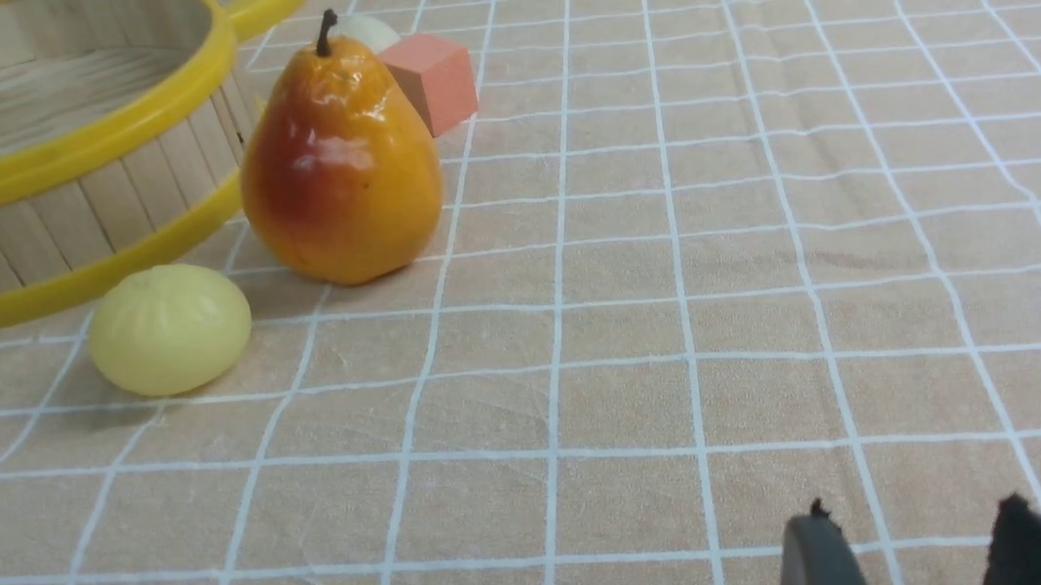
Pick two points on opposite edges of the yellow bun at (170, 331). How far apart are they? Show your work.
True size ~ 4.7 cm
Edge pixels: (148, 269), (192, 390)
Size in pixels = sqrt((192 - 148)**2 + (390 - 269)**2) = 129 px
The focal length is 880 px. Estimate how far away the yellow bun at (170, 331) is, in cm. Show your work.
Distance from the camera = focal length * true size / size in pixels = 880 * 4.7 / 129 = 32.1 cm
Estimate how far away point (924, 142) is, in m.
0.397
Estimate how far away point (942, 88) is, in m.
0.431
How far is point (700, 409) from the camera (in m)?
0.293
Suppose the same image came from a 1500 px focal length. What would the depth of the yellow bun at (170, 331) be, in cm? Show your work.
Distance from the camera = focal length * true size / size in pixels = 1500 * 4.7 / 129 = 54.7 cm
